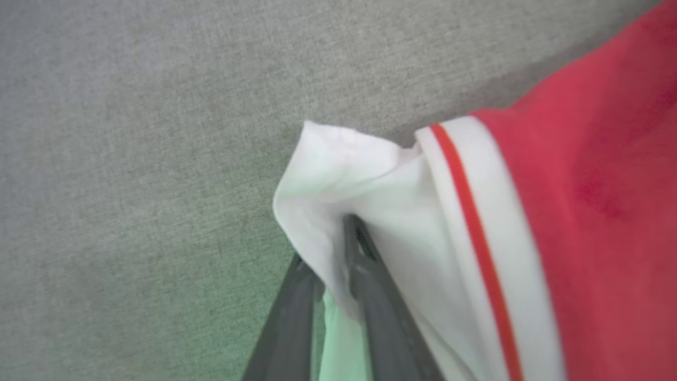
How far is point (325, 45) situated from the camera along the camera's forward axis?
120 mm

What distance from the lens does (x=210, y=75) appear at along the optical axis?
0.118 metres

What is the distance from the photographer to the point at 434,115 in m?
0.114

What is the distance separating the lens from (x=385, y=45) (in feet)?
0.387

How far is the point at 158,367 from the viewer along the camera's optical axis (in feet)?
0.383

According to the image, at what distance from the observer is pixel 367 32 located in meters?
0.119

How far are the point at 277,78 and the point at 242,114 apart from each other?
0.077ft

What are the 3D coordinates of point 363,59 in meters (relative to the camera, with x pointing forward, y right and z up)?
(0.119, 0.011, 0.060)

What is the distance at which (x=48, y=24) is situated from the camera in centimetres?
11.5

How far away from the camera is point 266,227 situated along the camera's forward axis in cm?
11.4

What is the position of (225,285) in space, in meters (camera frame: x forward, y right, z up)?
(0.111, -0.048, -0.040)

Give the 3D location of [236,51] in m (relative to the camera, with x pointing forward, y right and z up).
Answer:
(0.118, -0.047, 0.064)

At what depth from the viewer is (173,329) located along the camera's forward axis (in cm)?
11.6
